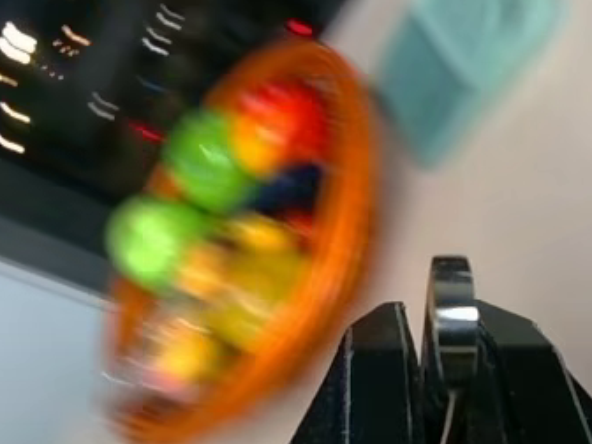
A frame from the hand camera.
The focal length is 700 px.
<question>Range to pixel (147, 286)?</question>
<answer>20.1 inches</answer>
<question>farther from camera: pixel (383, 53) or pixel (497, 147)?</question>
<answer>pixel (383, 53)</answer>
<question>What's the camera depth reading for pixel (487, 402)?</question>
<answer>2.8 inches</answer>
